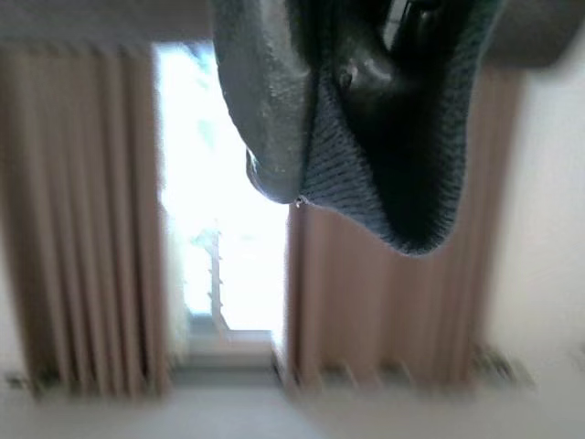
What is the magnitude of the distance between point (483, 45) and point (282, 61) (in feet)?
0.102

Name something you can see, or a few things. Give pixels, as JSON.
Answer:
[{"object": "dark garment", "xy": [366, 155]}]

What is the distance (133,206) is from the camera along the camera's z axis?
116.5 centimetres

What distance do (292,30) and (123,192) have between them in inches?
47.34

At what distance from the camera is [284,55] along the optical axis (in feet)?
0.201

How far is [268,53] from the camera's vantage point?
62mm

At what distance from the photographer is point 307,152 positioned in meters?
0.068

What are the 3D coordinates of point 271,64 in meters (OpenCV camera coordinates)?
(-0.003, -0.026, 0.062)

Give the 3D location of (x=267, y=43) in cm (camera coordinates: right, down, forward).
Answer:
(-0.4, -3.0, 6.1)

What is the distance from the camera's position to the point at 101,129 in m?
1.079

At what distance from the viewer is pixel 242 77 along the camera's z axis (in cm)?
6.8

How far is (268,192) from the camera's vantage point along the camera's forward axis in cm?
7.5

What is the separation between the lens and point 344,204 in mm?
71
